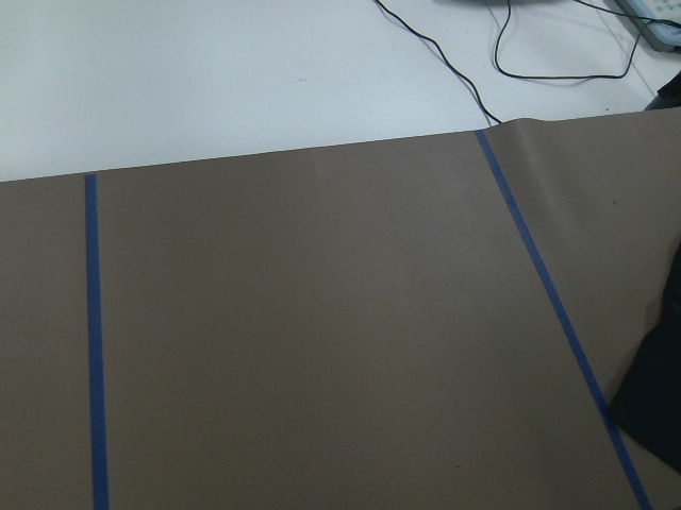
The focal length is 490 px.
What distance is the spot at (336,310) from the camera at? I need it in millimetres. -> Approximately 428 millimetres
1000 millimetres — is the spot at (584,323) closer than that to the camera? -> Yes
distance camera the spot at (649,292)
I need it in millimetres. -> Approximately 487 millimetres
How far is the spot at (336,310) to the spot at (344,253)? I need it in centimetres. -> Approximately 5.7 centimetres
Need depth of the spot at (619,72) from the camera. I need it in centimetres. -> Approximately 79.7 centimetres
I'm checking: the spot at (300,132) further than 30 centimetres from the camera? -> Yes
